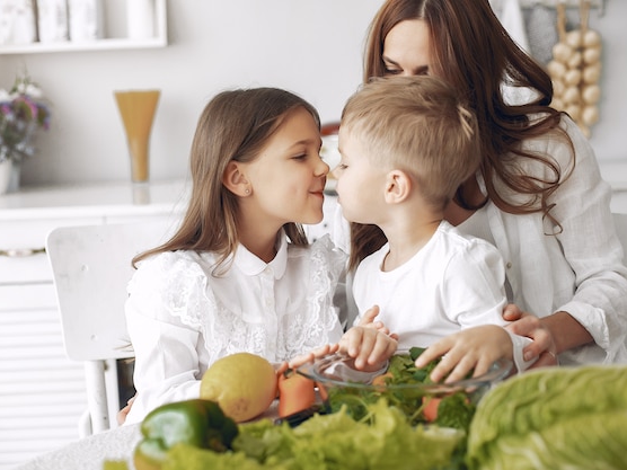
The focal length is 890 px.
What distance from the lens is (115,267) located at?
160cm

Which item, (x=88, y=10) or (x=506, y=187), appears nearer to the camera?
(x=506, y=187)

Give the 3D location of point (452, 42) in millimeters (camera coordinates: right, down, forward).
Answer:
(223, -309, 1427)

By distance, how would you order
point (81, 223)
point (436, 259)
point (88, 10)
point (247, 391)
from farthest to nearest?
point (88, 10) → point (81, 223) → point (436, 259) → point (247, 391)

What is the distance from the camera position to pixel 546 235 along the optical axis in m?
1.47

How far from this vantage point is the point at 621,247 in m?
1.51

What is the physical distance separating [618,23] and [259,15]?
3.90 feet

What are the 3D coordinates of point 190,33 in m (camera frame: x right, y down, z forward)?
(-0.41, -0.67, 2.95)

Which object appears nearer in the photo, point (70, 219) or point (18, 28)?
point (70, 219)

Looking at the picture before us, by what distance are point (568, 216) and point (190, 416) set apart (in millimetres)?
942

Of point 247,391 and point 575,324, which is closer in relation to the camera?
point 247,391

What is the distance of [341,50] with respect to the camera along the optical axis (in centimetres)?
296

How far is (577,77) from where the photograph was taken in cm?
287

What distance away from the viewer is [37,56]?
2.96 metres

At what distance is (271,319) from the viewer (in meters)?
1.47

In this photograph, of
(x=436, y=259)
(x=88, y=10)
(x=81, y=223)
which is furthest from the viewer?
(x=88, y=10)

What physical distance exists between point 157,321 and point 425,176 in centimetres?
45

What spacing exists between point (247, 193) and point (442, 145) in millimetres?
354

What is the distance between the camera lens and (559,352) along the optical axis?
1331 millimetres

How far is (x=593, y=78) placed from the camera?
2873 mm

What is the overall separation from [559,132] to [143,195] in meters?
1.42

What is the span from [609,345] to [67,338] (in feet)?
3.05

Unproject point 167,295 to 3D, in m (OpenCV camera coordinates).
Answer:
(-0.22, 0.09, 1.34)
